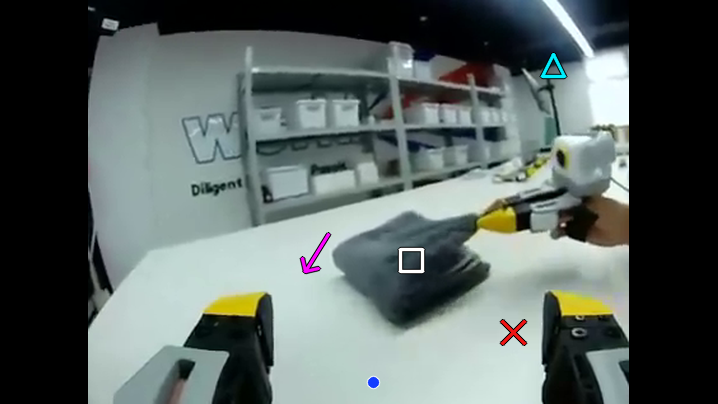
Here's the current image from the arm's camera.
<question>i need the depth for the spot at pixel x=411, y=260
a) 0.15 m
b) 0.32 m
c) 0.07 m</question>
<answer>b</answer>
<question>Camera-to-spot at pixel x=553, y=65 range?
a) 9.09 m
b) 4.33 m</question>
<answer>b</answer>
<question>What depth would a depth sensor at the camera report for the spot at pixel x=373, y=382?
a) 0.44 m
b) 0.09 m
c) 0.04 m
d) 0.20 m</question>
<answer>d</answer>
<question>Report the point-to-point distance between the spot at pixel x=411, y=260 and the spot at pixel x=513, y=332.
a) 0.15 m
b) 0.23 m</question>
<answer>a</answer>
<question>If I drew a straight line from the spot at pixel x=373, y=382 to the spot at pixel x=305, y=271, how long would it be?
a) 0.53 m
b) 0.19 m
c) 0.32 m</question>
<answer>c</answer>
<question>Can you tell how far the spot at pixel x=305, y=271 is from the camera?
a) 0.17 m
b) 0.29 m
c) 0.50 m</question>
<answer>c</answer>
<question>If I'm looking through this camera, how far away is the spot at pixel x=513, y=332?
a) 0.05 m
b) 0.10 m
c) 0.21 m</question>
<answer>c</answer>
